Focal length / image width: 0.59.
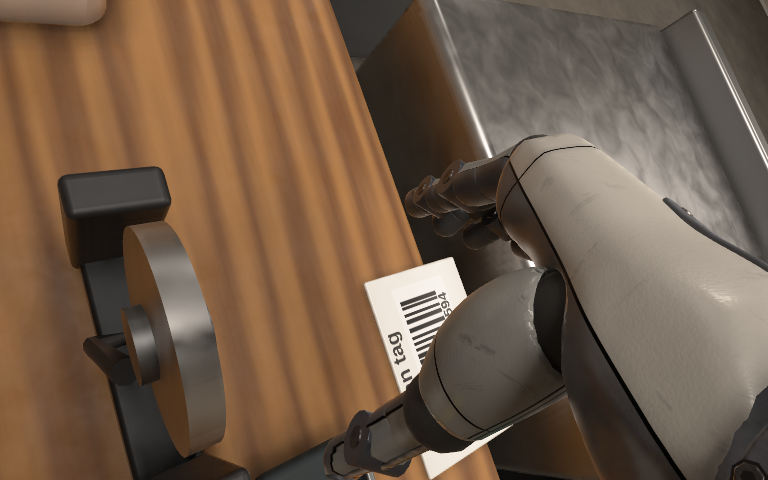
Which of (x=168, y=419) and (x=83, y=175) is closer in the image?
(x=168, y=419)

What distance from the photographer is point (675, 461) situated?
6.3 cm

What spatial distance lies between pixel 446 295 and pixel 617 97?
20.43 inches

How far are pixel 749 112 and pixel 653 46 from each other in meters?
0.232

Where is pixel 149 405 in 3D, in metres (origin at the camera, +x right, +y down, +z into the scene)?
(-0.181, 0.127, 0.357)

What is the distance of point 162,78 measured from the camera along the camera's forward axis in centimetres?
47.2

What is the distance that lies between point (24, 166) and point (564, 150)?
0.439 metres

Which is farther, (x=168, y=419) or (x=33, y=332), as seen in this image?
(x=33, y=332)

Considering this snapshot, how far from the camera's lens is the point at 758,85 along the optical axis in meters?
4.238

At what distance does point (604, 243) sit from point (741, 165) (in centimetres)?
111.2

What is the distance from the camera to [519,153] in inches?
5.17

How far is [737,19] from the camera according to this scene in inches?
177.85

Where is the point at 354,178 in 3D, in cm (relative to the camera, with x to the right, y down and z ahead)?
(-3.6, -7.4, 56.0)

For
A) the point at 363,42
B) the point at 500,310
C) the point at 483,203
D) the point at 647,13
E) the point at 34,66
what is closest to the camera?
the point at 500,310

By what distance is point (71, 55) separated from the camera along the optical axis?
43.2 centimetres

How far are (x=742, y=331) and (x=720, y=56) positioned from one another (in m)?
1.157

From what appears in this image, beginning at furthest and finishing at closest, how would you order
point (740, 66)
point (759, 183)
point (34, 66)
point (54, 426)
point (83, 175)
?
point (740, 66) > point (759, 183) > point (34, 66) > point (54, 426) > point (83, 175)

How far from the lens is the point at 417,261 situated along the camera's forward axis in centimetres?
57.2

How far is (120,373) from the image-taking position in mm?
261

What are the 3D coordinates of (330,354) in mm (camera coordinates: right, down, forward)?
(-55, 118, 478)

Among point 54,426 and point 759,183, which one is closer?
point 54,426

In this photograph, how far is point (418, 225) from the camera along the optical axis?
71.9 cm

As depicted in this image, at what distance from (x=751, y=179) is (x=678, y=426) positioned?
1.132 metres
